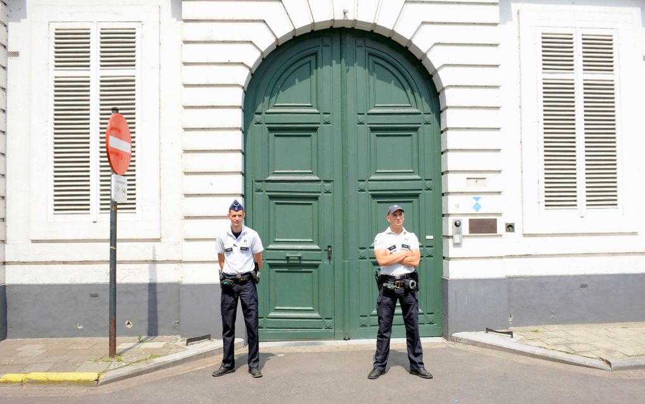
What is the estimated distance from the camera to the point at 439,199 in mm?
7422

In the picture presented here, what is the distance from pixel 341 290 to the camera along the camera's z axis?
729 cm

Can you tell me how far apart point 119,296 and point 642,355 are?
716 cm

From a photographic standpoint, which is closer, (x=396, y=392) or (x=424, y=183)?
(x=396, y=392)

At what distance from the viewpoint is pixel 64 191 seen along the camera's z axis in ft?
23.8

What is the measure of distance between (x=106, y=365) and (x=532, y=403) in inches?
189

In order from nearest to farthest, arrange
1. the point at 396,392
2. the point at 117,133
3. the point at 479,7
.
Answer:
the point at 396,392 → the point at 117,133 → the point at 479,7

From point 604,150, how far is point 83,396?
8171 millimetres

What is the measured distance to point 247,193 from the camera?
7.24 metres

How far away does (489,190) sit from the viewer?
7.22m

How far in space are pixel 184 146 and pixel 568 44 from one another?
6.32m

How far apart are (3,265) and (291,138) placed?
15.5 feet

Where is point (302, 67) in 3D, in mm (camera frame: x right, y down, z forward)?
(-313, -2109, 7469)

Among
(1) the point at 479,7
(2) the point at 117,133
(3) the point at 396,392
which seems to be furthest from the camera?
(1) the point at 479,7

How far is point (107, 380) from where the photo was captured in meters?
5.42

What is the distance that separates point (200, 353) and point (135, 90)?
4.06m

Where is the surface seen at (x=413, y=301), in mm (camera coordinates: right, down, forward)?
(1041, 1128, 5422)

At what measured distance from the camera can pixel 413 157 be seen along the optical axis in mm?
7469

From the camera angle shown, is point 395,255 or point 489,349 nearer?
point 395,255

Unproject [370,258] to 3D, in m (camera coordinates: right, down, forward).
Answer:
(0.75, 0.87, 7.35)

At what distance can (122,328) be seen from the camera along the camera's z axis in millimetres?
7121

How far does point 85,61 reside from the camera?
7.34 metres

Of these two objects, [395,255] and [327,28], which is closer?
[395,255]
